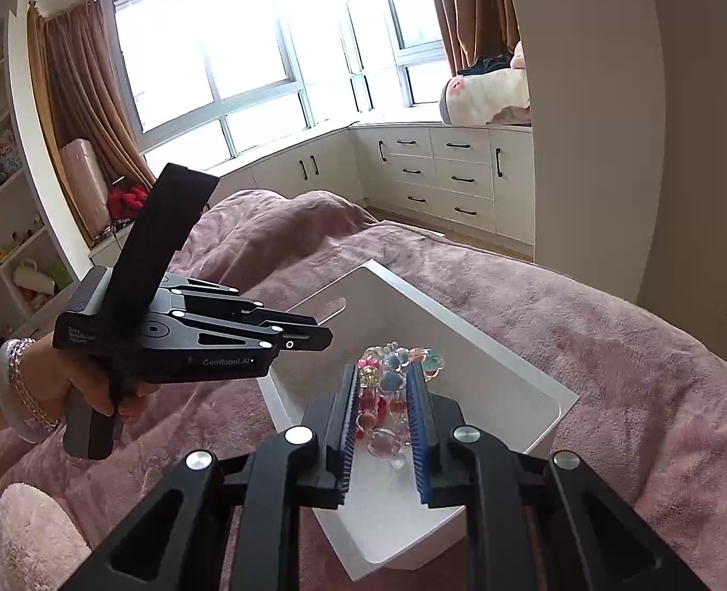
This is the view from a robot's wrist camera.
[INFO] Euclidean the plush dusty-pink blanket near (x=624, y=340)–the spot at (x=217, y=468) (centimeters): 40.1
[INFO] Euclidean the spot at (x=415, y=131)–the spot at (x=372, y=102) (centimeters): 136.8
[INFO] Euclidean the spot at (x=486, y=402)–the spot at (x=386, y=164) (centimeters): 184.4
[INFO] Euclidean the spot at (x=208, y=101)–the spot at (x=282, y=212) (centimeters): 195.1
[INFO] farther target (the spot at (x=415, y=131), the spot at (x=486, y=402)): spot at (x=415, y=131)
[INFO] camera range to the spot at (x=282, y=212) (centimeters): 72.1
